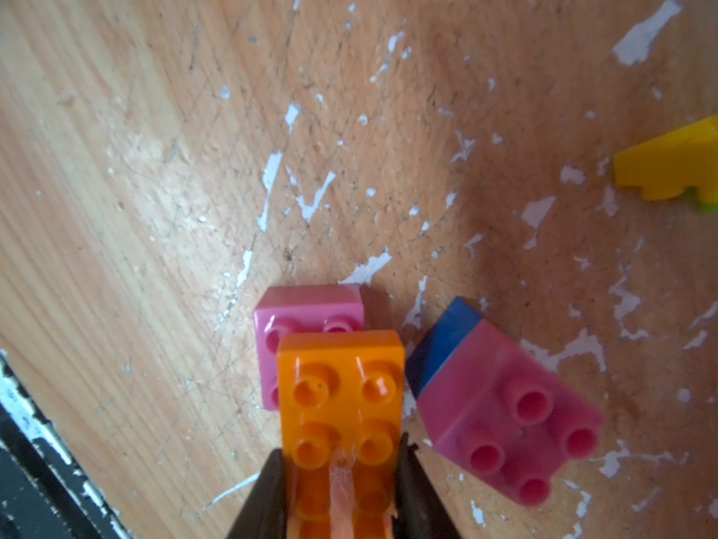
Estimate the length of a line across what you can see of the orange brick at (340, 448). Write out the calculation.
Physical size ≈ 2.9 cm
Opposite edges: (284, 451), (398, 446)
Size in the image = √((398 - 284)² + (451 - 446)²) = 114 px
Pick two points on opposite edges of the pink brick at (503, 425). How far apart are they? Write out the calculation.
Physical size ≈ 2.8 cm
Opposite edges: (468, 470), (547, 371)
Size in the image = √((547 - 468)² + (470 - 371)²) = 127 px
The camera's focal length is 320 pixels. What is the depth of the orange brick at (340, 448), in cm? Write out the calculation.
Depth = focal length × physical size / size in the image = 320 × 2.9 / 114 = 8.1 cm
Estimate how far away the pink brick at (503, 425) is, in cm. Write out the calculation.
Depth = focal length × physical size / size in the image = 320 × 2.8 / 127 = 7.1 cm
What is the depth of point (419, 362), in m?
0.107
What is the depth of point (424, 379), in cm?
10.0
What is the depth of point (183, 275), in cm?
10.7
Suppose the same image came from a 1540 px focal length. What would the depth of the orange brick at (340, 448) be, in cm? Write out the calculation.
Depth = focal length × physical size / size in the image = 1540 × 2.9 / 114 = 39.2 cm
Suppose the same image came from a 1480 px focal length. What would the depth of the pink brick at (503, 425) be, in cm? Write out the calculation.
Depth = focal length × physical size / size in the image = 1480 × 2.8 / 127 = 32.6 cm
